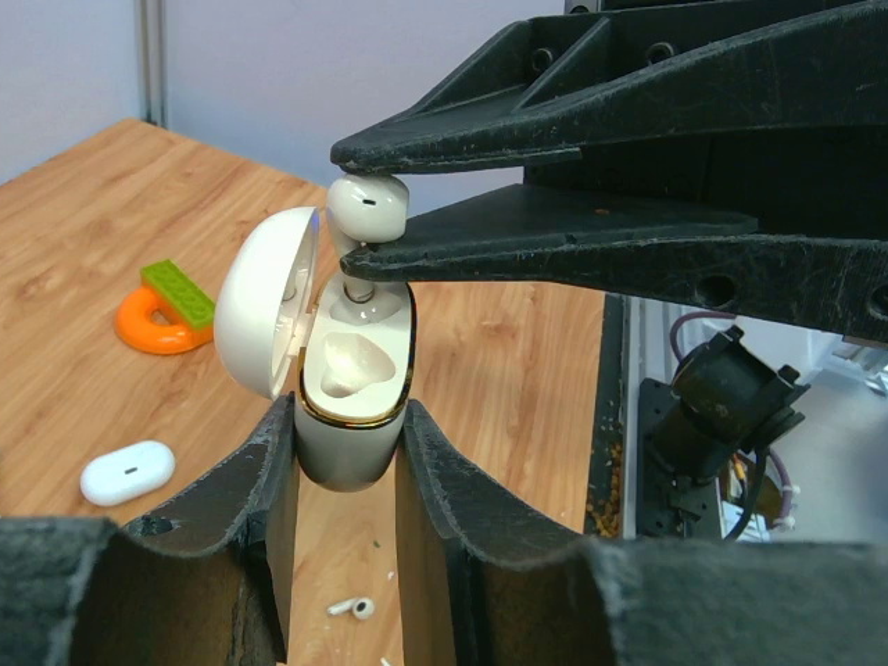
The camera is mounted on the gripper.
Operator: Would you mind estimating how wide the plain white oval pebble at <131, 471> is? Answer in a sentence.
Robot: The real width of the plain white oval pebble at <131, 471> is roughly 3.6 cm.
Operator: Compute the depth of the green brick at <163, 276> in camera coordinates. Answer in a sentence.
Robot: By my estimate, the green brick at <163, 276> is 58.0 cm from the camera.
